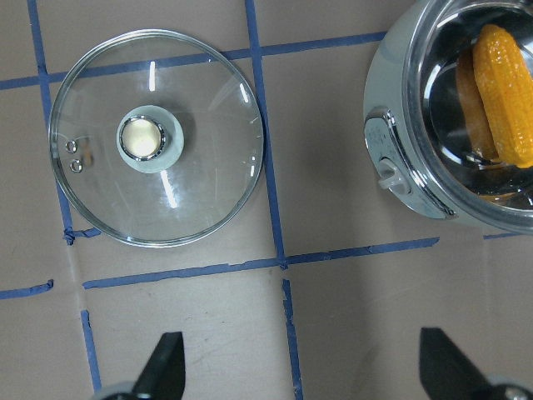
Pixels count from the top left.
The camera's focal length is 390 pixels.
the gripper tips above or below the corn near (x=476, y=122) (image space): below
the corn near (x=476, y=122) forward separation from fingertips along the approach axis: 238 millimeters
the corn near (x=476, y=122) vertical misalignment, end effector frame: up: 112 millimeters
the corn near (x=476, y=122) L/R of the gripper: right
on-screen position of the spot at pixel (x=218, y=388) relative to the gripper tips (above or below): below
